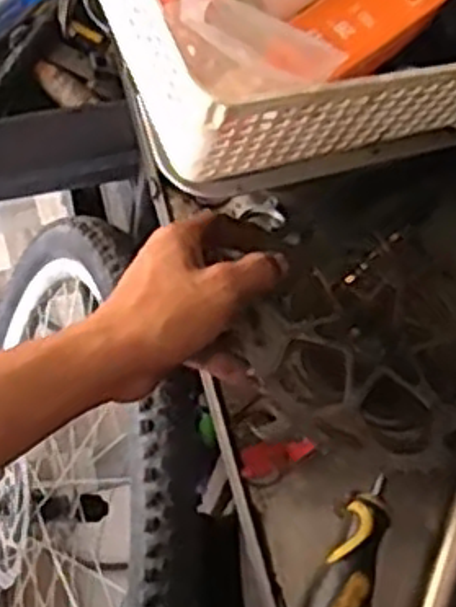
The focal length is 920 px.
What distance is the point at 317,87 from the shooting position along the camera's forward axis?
1.401 feet

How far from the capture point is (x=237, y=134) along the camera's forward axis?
0.45m

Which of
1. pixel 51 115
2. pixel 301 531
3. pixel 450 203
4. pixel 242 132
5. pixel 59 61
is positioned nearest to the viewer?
pixel 242 132

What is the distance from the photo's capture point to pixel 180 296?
0.48 meters

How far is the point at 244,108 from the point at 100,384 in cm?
15.9

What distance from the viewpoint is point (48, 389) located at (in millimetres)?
457

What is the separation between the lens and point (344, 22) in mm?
477

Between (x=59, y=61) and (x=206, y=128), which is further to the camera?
(x=59, y=61)

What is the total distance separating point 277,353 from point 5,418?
17.0 cm

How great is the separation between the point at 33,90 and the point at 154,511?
45.1 centimetres

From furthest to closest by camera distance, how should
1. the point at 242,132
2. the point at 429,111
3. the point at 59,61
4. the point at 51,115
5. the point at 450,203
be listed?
the point at 59,61, the point at 51,115, the point at 450,203, the point at 429,111, the point at 242,132

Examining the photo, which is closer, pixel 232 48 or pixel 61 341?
pixel 232 48

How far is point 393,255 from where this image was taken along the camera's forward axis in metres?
0.62

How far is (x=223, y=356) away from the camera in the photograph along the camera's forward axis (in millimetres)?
553

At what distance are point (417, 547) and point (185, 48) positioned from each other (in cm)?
35.1

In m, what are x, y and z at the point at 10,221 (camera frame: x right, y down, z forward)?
(-0.376, -0.143, 1.559)

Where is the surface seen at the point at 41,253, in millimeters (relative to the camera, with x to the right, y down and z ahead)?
(-233, -63, 1133)

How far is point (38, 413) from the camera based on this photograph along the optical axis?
1.508 ft

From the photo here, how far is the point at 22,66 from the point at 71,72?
0.171 feet

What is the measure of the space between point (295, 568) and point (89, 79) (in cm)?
58.2

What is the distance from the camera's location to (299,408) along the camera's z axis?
53.7 centimetres

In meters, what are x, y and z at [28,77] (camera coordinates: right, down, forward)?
(-0.208, -0.237, 0.943)
